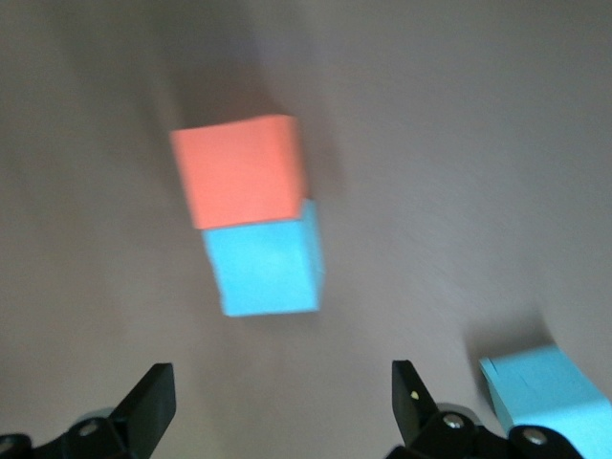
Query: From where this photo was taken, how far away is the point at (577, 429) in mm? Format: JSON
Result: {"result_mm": 236}
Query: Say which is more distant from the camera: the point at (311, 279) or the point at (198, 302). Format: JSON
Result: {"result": "point at (198, 302)"}
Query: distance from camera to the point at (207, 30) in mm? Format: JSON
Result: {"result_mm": 245}
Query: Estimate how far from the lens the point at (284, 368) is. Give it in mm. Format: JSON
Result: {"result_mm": 314}
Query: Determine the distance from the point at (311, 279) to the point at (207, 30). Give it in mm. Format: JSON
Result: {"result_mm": 179}
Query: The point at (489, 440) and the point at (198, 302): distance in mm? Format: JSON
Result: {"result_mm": 245}
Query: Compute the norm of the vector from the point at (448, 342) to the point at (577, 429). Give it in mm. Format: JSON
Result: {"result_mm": 93}
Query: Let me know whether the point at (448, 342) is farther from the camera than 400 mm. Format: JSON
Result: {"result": false}
